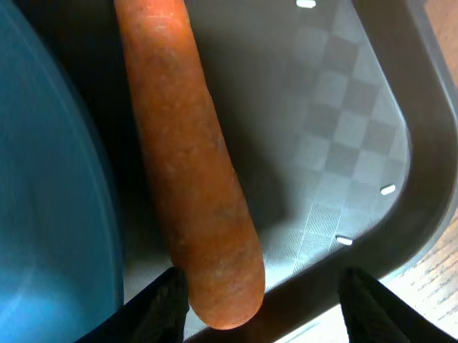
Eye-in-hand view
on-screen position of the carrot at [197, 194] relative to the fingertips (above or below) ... Above.
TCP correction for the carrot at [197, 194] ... Left 0.7 in, up 1.1 in.
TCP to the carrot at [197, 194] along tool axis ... 0.3 in.
